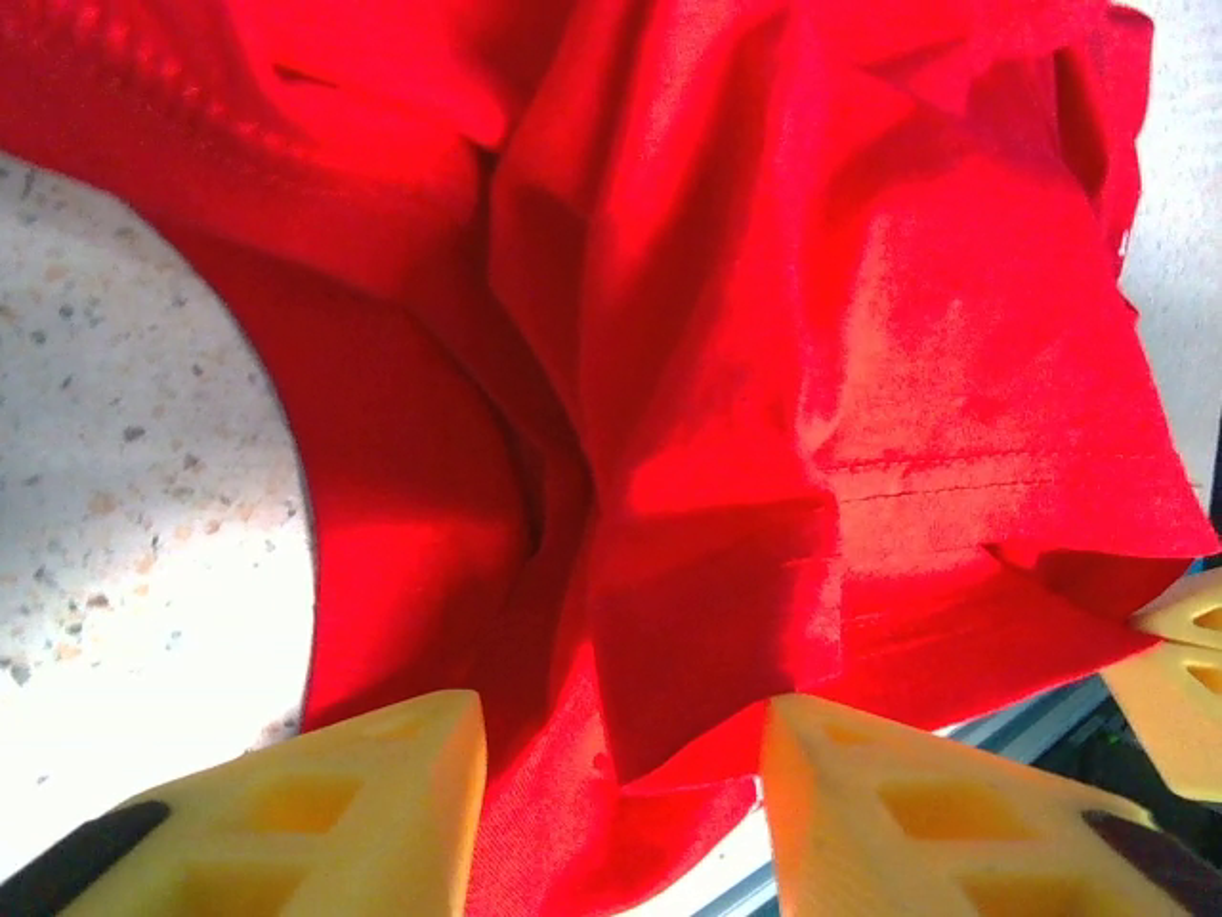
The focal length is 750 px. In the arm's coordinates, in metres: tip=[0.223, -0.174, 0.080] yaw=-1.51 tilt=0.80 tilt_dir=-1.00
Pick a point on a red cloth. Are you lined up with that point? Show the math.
Red cloth: at (694, 335)
Where the gripper would land, going straight down: (389, 604)
Offset right in the picture ≈ 0.011 m
Offset up in the picture ≈ 0.049 m
Picture right, in the arm's axes = (cos(yaw), sin(yaw)) = (cos(-1.51), sin(-1.51)) = (0.061, -0.998)
Picture up, in the arm's axes = (-sin(yaw), cos(yaw)) = (0.998, 0.061)
Move = offset right × picture right + offset up × picture up = 0.011 × (0.061, -0.998) + 0.049 × (0.998, 0.061) = (0.050, -0.008) m
Goal = tip + move = (0.223, -0.174) + (0.050, -0.008) = (0.273, -0.182) m
Distance to move = √(0.050² + (-0.008)²) = 0.051 m
Lined up (within 0.02 m)? 0.051 ≥ 0.02, so no
